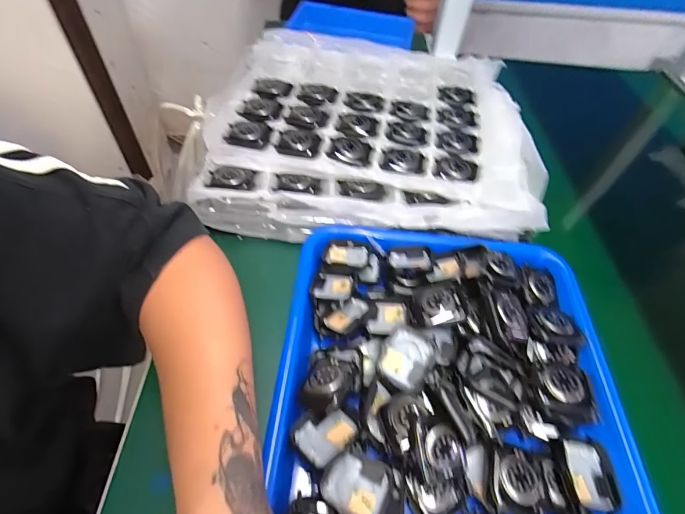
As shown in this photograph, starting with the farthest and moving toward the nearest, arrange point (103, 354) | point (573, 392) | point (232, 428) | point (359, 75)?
point (359, 75) > point (103, 354) > point (573, 392) > point (232, 428)

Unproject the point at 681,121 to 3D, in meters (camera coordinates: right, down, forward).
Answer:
(0.644, -0.256, 0.721)

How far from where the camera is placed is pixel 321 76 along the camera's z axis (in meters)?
0.51

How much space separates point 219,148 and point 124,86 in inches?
48.65

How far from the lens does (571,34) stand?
1164 millimetres

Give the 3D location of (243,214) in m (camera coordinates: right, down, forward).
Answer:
(-0.095, -0.041, 0.365)

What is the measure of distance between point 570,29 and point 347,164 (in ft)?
3.89

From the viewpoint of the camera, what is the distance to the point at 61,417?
0.999 feet

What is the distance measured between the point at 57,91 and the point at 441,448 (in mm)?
1259

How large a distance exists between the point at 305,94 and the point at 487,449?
406 millimetres

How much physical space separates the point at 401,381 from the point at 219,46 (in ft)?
4.04

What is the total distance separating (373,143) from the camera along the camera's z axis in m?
0.41

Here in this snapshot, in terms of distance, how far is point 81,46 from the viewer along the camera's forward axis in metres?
1.01

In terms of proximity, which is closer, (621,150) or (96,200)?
(96,200)

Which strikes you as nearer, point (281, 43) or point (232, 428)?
point (232, 428)

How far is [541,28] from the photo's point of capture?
1.14 meters

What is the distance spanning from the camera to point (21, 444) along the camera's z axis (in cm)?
27.4

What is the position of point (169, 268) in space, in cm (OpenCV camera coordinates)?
(-11.6, 0.8, 25.4)

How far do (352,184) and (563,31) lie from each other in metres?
1.19

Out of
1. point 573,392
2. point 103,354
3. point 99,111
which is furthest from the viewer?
point 99,111

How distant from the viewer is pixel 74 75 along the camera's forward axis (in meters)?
1.02

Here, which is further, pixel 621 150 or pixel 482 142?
pixel 621 150

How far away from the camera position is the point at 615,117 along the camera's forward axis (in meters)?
0.72
